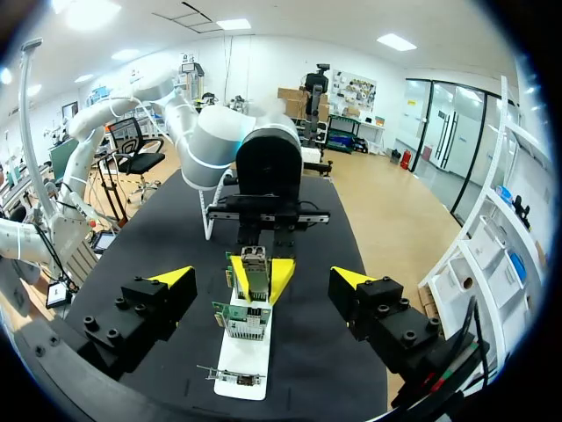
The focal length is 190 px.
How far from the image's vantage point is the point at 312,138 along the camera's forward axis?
219.0cm

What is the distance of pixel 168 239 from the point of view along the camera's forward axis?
428 millimetres

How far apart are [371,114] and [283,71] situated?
2.087 m

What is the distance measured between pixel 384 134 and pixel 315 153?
8.576 feet

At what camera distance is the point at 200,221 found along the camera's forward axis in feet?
1.632

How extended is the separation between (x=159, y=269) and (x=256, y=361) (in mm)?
285

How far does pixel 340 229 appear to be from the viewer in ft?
1.686

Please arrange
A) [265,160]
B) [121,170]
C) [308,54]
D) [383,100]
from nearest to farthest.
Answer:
[265,160], [121,170], [308,54], [383,100]

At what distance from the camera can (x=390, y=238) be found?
1.516 m

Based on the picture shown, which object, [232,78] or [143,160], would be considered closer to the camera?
[143,160]

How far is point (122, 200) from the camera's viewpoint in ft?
5.743

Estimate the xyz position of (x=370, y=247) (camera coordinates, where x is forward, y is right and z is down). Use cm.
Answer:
(142.9, 88.6, 37.6)

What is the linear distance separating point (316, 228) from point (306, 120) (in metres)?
1.899

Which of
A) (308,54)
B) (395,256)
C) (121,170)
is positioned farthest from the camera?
(308,54)

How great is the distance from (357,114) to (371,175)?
5.249ft

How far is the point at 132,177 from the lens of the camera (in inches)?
87.64

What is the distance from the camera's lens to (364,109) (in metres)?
3.222

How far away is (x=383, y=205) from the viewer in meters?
1.983

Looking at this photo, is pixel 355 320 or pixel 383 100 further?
pixel 383 100

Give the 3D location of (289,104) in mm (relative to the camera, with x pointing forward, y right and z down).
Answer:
(2659, 322, -1616)

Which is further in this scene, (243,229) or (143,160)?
(143,160)

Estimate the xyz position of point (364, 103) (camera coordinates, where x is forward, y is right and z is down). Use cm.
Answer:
(314.7, 204.1, -216.8)

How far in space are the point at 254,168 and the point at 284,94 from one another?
3.032 metres
